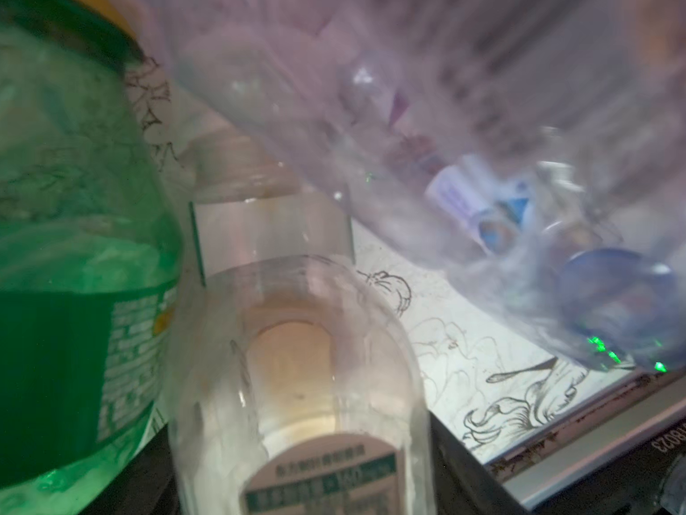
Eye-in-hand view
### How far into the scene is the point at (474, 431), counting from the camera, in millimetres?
Around 152mm

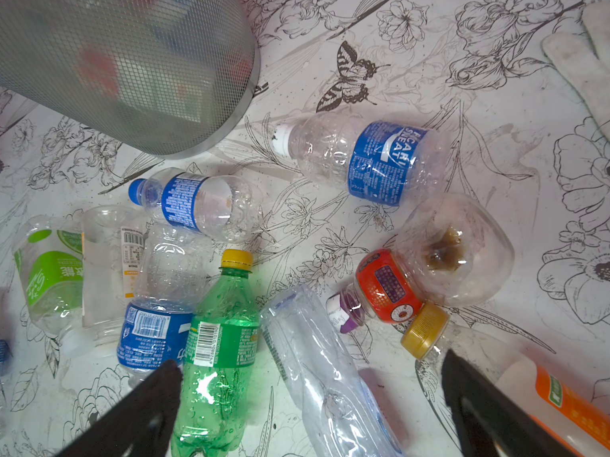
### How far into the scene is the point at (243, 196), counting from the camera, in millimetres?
Around 261mm

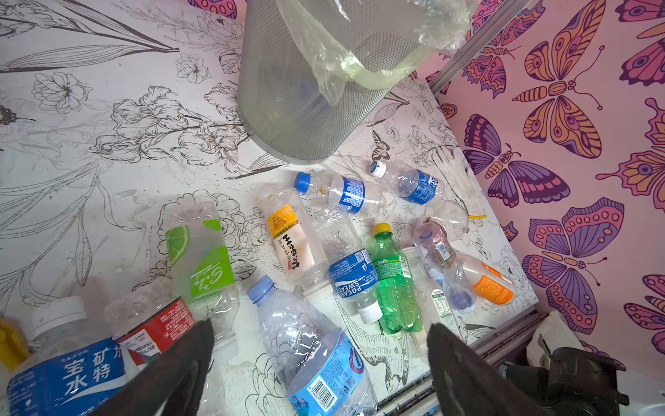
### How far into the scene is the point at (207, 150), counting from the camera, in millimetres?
Around 362mm

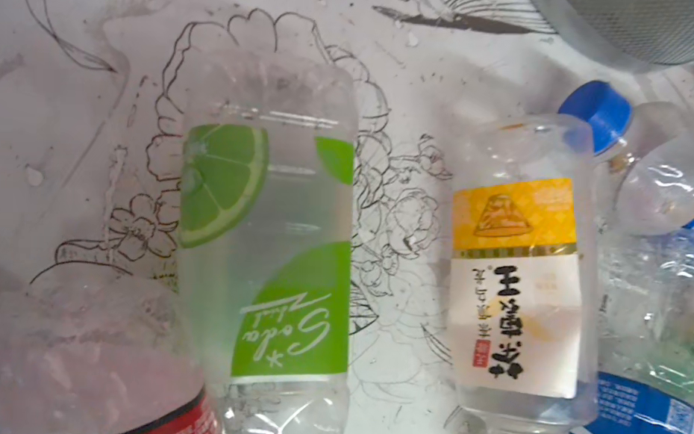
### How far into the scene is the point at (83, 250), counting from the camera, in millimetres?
Around 182mm

